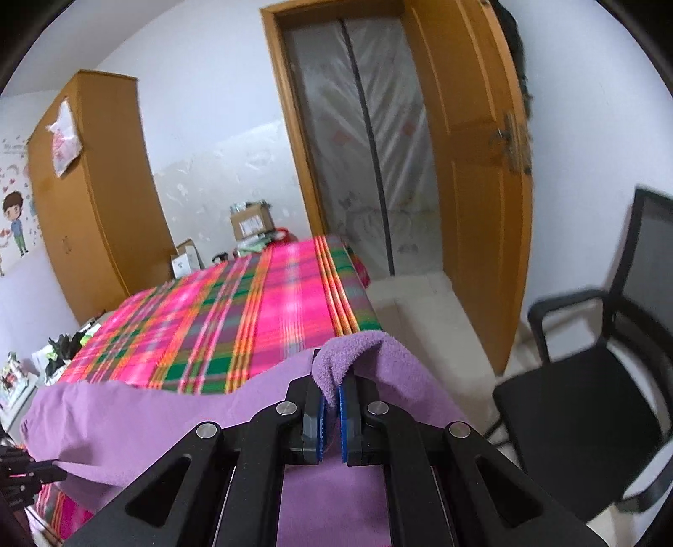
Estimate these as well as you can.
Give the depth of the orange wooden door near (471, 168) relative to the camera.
Around 90.8 centimeters
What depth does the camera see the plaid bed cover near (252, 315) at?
Around 40.8 centimeters
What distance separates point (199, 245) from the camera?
Around 151.6 centimeters
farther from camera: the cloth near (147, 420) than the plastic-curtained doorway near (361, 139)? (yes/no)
No
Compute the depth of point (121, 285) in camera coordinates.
Around 102.0 centimeters
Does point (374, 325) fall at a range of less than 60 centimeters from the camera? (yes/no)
Yes
